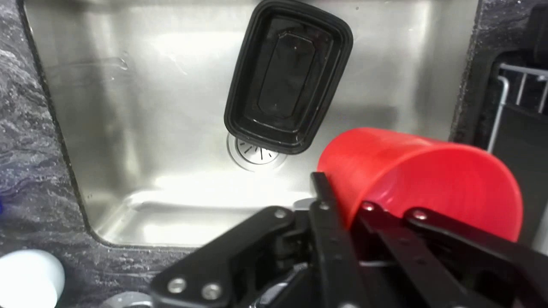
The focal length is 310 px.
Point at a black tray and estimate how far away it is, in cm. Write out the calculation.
Position in the image: (296, 49)
Opposite edges: (237, 59), (334, 92)
Size in the image = √((334 − 237)² + (92 − 59)²) = 102 px
Actual size ≈ 16.1 cm
Distance = focal length × actual size ÷ size in the image = 310 × 16.1 ÷ 102 = 48.9 cm
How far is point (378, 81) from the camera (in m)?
0.51
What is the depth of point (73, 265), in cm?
56.0
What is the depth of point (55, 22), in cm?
44.7
